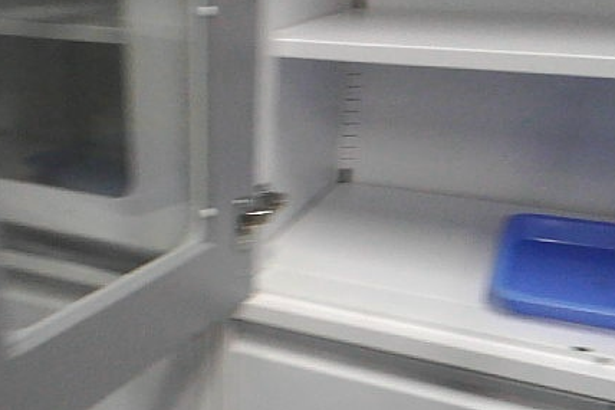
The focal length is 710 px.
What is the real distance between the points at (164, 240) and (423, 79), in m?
0.503
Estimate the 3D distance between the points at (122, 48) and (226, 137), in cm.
66.6
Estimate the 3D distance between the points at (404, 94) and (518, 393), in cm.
56.3
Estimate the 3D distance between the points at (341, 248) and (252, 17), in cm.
36.8
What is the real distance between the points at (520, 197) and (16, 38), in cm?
86.5
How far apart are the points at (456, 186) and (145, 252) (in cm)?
53.0
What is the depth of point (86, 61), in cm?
140.0
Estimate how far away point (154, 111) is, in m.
1.363
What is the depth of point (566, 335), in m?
0.753
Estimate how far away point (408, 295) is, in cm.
83.1
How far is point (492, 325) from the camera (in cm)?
77.4
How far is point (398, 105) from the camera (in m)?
1.145
